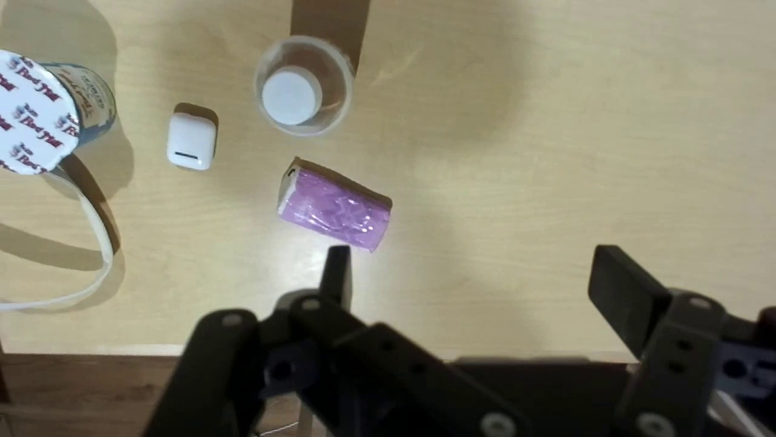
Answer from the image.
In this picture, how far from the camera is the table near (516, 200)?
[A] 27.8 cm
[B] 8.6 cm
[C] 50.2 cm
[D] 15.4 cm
C

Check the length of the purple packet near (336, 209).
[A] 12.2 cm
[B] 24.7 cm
A

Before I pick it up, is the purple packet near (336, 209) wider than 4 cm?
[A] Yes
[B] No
A

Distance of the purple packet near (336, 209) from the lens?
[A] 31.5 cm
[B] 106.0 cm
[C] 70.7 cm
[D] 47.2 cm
D

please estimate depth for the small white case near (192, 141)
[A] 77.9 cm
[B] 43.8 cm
B

